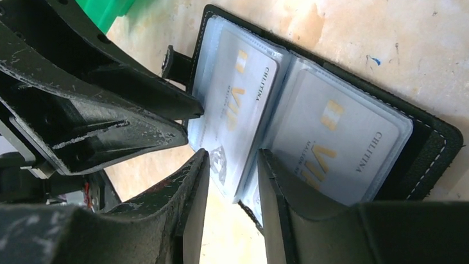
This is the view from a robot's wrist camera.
From the camera's view, is the pale VIP credit card @ 341,138 to the right of my hand?
Answer:
Yes
What horizontal direction, left or right, takes the pale VIP credit card @ 341,138 to the card holder @ 433,146 in this picture?
Answer:
Right
